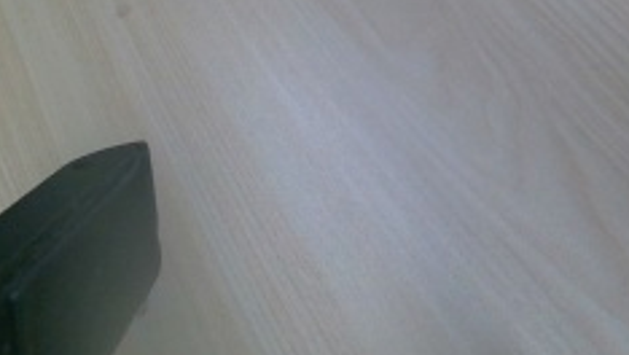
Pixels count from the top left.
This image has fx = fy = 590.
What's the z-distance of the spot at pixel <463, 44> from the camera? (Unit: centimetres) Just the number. 21.2
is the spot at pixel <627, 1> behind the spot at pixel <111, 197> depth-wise Yes
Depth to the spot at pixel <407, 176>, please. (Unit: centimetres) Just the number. 19.4
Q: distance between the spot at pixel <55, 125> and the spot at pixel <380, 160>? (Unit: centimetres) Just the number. 11.9
